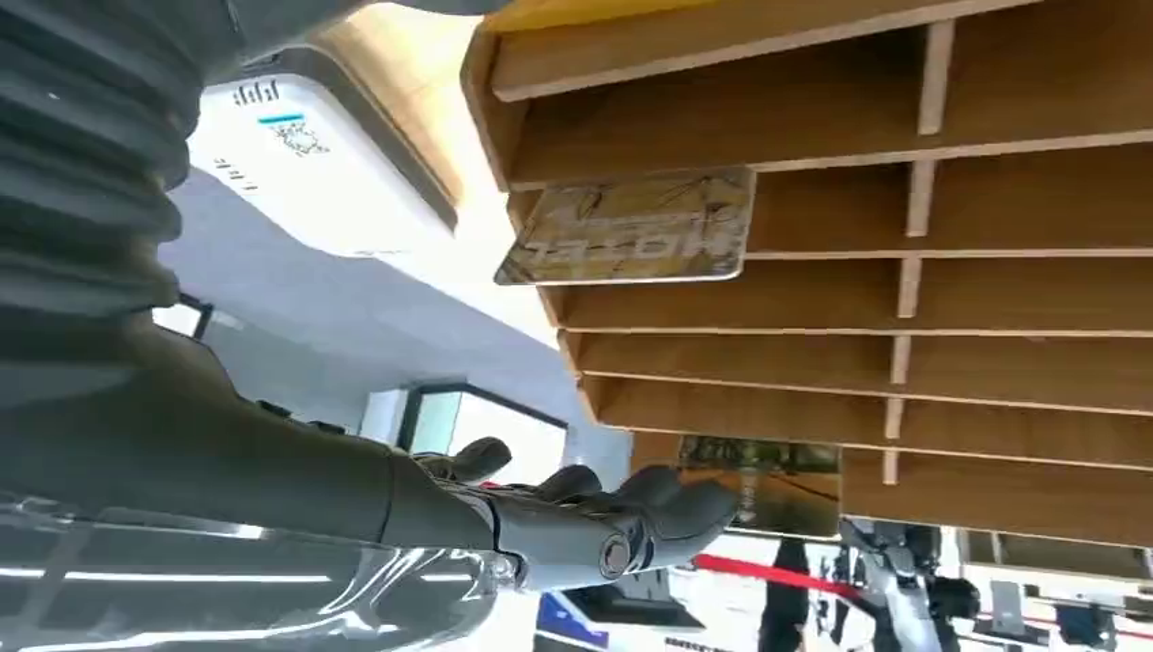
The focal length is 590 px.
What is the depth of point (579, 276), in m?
0.13
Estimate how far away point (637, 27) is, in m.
0.14
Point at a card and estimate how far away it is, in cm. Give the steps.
Pixel: (630, 224)
Endpoints: (518, 231), (749, 222)
Apparent size = √((749 - 518)² + (231 - 222)²) = 231 px
Actual size ≈ 5.6 cm
Distance = focal length × actual size / apparent size = 590 × 5.6 / 231 = 14.3 cm
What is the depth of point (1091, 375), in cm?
15.8
